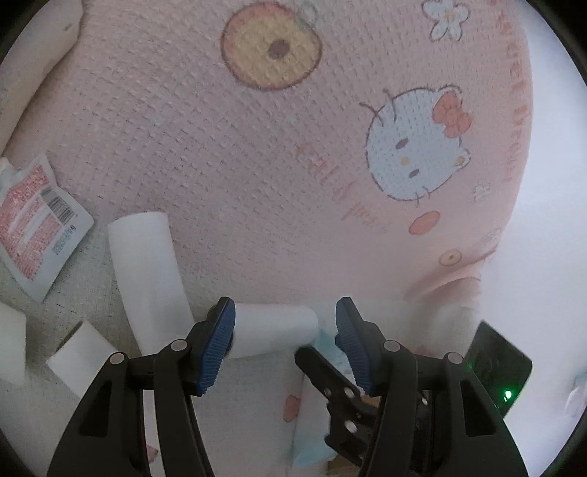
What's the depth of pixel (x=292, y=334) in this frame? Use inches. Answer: 7.4 in
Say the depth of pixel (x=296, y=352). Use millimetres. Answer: 157 mm
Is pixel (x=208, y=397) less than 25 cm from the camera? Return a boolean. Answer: true
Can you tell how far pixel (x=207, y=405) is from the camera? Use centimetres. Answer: 14.4 cm
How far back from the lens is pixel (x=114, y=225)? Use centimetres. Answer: 10.1 cm
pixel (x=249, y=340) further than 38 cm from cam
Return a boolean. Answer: false
